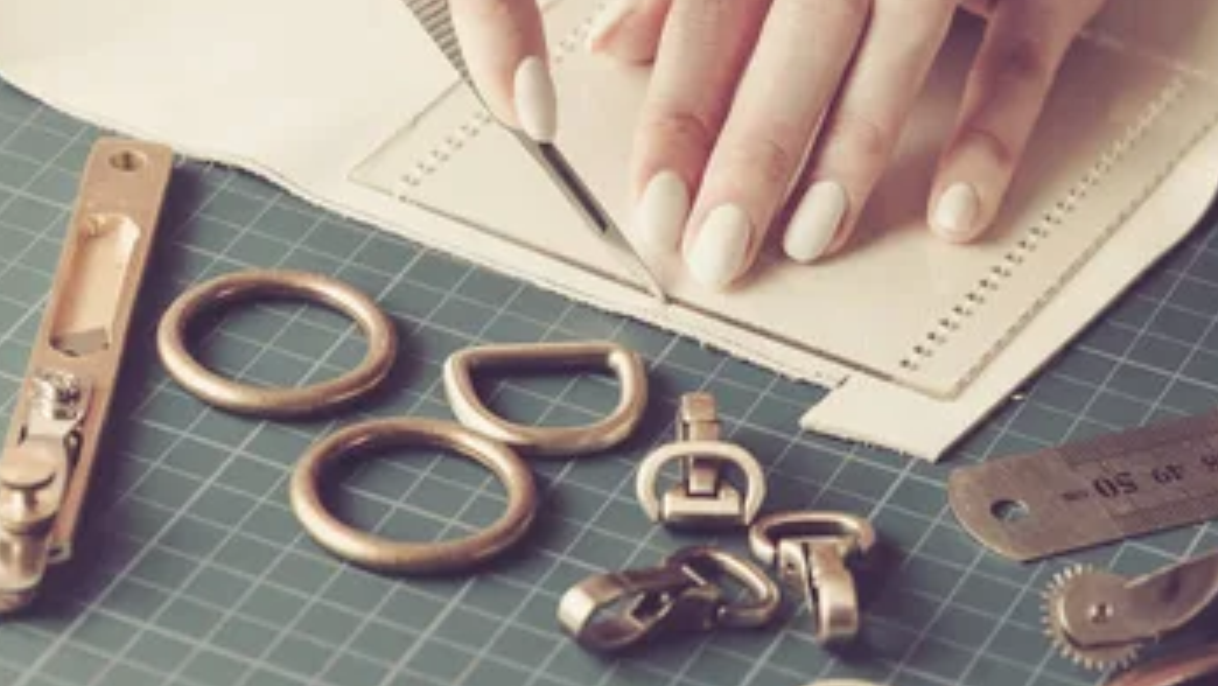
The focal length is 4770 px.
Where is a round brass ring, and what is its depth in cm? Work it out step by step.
Position in the image: (411, 547)
Opposite edges: (292, 488), (537, 505)
Span in the image = √((537 - 292)² + (505 - 488)²) = 246 px
Real span ≈ 4.7 cm
Depth = focal length · real span / span in the image = 4770 · 4.7 / 246 = 91.1 cm
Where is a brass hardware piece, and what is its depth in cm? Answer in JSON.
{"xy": [68, 376], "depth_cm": 93.9}
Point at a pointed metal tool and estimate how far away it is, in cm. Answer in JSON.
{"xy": [439, 29], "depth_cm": 95.7}
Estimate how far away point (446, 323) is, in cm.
96.5
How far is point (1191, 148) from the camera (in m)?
1.014
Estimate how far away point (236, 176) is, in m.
1.011
